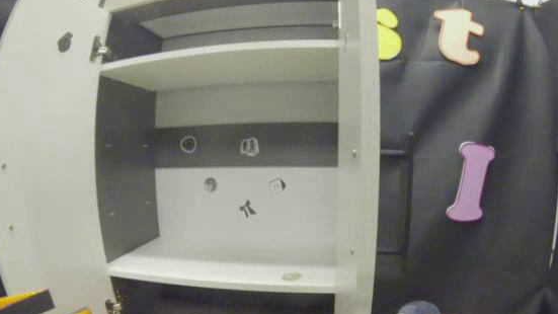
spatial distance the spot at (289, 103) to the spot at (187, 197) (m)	0.362
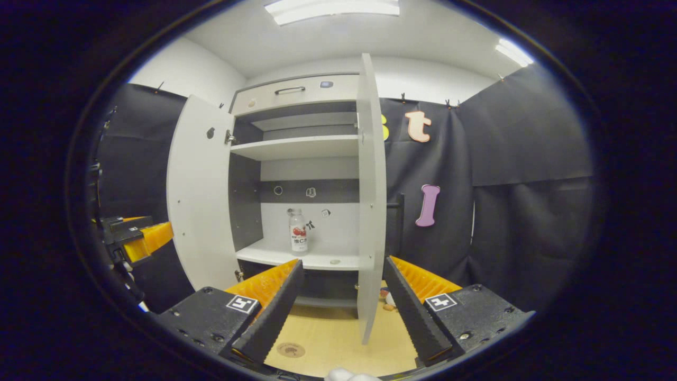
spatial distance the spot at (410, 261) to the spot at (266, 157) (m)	1.067
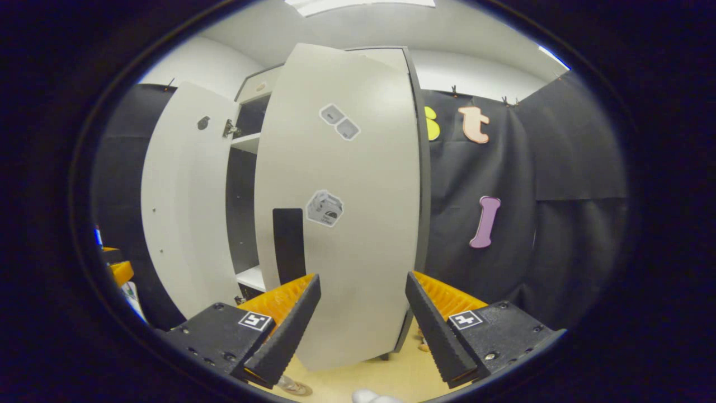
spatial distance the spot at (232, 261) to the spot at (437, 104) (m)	1.231
